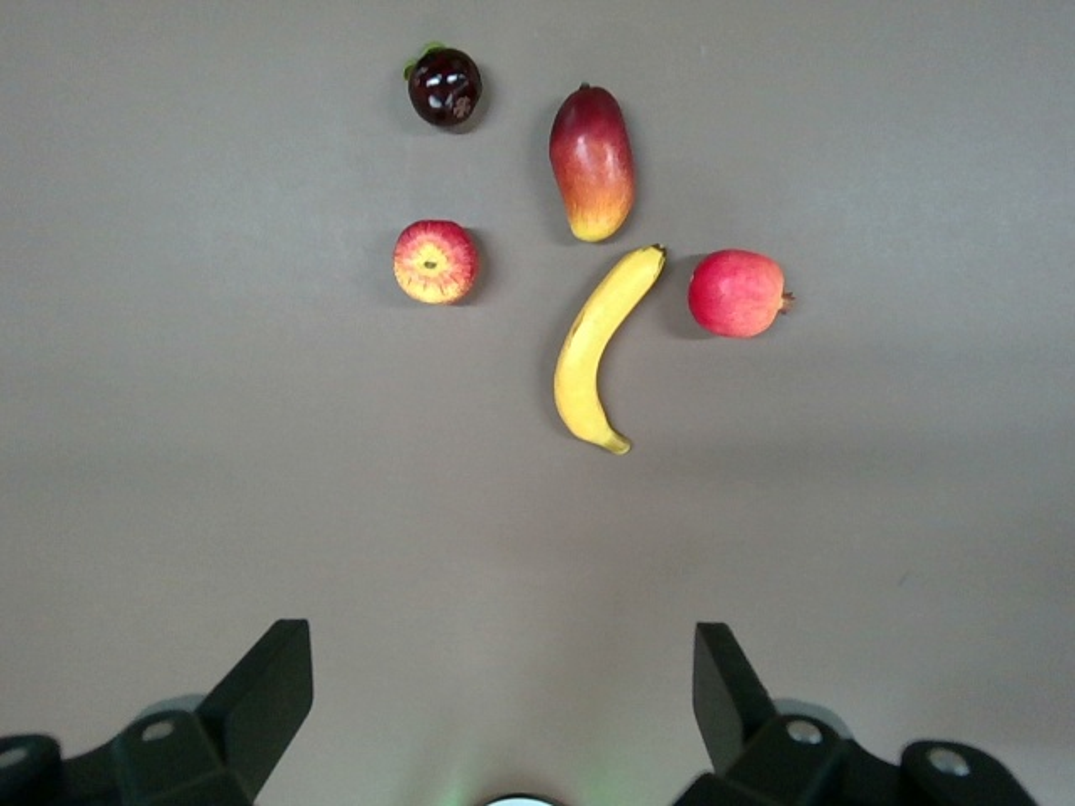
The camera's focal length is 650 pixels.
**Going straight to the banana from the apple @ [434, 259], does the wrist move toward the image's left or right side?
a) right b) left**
a)

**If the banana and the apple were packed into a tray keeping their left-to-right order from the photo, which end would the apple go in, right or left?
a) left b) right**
a)

